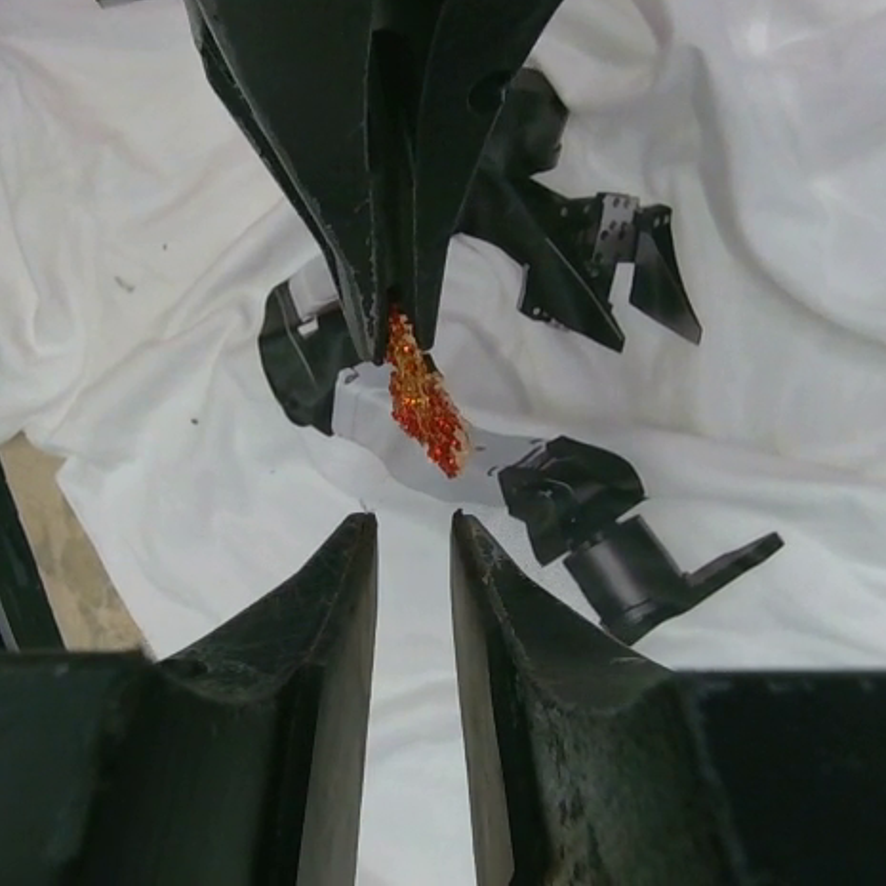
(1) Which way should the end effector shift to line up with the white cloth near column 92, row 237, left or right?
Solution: left
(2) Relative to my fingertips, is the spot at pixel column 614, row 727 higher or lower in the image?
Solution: lower
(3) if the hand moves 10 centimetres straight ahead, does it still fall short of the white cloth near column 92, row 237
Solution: yes
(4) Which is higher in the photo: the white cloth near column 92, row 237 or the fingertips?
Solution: the white cloth near column 92, row 237
